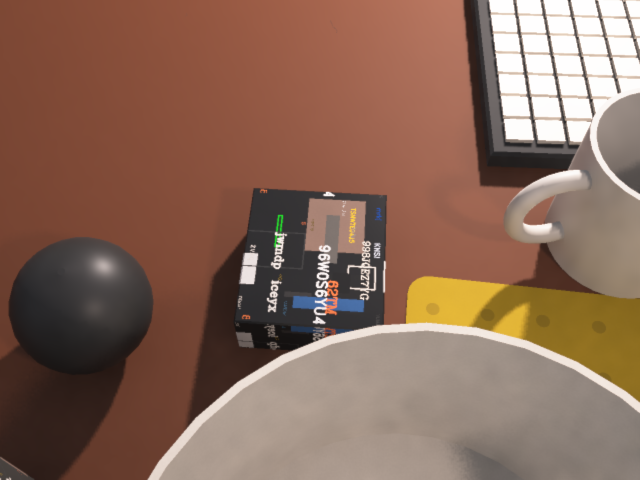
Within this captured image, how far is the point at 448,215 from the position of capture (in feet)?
1.327

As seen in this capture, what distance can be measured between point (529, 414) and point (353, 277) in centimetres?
11.1

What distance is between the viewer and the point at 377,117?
0.445 metres

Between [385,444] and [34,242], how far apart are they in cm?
22.8

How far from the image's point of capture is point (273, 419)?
0.874 ft

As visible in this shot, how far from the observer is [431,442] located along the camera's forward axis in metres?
0.329

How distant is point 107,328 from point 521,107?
10.95 inches

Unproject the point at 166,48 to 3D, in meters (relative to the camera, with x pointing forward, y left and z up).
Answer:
(0.480, 0.107, 0.134)

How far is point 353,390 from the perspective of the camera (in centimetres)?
27.8

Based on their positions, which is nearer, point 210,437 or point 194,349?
point 210,437

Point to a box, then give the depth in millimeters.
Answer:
(310, 267), 349 millimeters

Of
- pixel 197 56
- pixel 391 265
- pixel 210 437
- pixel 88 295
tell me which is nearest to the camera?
pixel 210 437

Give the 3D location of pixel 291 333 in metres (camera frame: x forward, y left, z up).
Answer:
(0.340, 0.014, -0.046)

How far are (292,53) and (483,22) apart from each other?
13.3cm

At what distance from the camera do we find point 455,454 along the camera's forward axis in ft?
1.069

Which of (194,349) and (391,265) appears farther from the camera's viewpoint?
(391,265)

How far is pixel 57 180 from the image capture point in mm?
419

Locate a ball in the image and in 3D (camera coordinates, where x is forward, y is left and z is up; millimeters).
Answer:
(80, 305), at (304, 106, -29)

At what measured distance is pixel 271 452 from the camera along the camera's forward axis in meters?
0.295
